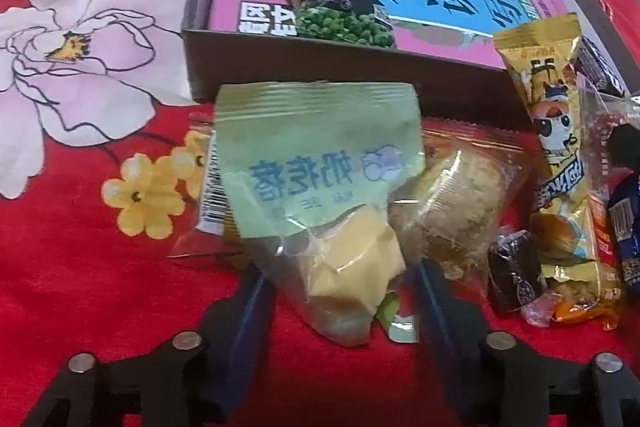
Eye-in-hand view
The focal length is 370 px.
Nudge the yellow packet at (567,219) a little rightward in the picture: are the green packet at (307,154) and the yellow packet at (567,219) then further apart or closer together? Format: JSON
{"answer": "further apart"}
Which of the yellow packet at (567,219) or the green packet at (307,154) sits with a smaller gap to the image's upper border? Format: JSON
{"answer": "the green packet"}
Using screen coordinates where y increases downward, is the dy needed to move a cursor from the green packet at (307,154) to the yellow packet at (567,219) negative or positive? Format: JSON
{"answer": "positive"}
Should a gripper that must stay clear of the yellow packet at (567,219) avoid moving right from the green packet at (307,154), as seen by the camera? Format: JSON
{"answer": "yes"}
